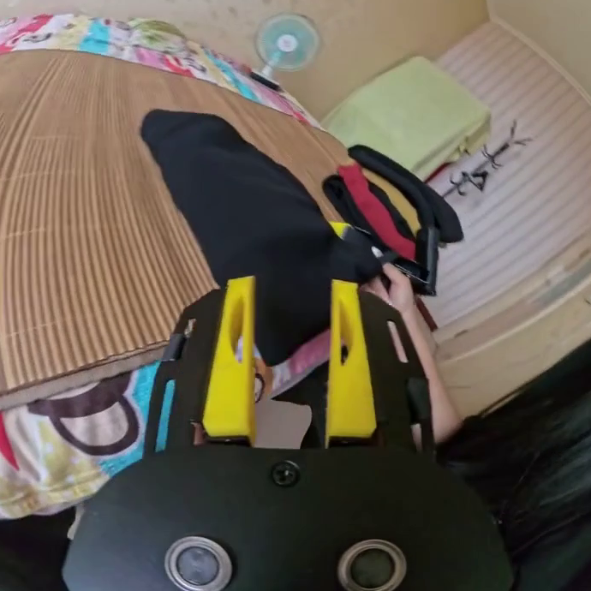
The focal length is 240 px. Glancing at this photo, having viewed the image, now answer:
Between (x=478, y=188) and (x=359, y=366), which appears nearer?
(x=359, y=366)

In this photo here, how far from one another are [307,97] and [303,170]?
1838mm

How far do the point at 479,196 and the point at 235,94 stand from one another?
2.308m

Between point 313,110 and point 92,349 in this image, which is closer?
point 92,349

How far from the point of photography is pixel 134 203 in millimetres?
232

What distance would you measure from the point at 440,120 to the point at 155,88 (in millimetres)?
2290

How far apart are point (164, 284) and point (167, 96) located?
21.77 inches

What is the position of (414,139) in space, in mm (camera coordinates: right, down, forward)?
(1086, -1406, 1749)

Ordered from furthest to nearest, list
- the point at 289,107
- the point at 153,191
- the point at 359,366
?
the point at 289,107 → the point at 153,191 → the point at 359,366

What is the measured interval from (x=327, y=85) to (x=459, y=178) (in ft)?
5.075

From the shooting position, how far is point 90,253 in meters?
0.173

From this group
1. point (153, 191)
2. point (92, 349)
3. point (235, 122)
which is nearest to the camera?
point (92, 349)

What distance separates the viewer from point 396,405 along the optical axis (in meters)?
0.068

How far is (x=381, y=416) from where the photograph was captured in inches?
2.57

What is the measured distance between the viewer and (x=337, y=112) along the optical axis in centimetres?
202.6

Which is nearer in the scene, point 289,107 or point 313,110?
point 289,107

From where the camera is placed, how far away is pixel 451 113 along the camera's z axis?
1507 millimetres

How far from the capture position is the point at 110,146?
0.243 meters

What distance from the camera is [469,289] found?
2096 millimetres

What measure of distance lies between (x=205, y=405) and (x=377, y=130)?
2.549 metres

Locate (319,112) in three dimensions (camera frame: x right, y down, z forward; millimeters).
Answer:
(245, -1837, 2008)

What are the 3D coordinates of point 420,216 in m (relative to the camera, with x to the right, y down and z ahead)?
(0.348, -0.219, 0.598)

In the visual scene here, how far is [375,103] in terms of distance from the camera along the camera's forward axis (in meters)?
1.816
